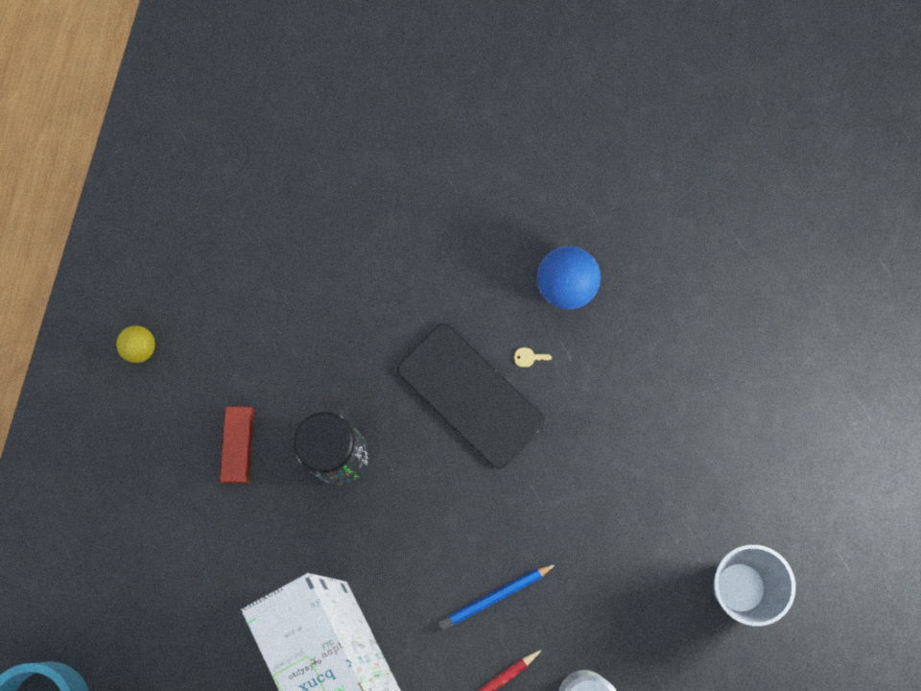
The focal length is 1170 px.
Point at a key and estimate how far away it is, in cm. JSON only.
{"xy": [528, 357], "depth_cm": 125.4}
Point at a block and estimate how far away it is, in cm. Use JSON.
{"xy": [237, 444], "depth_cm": 123.9}
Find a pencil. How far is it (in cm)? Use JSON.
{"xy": [493, 597], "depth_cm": 119.2}
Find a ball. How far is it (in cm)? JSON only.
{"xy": [135, 344], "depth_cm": 124.7}
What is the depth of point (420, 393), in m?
1.25
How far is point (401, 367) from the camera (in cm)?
125.5
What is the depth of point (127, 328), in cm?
125.8
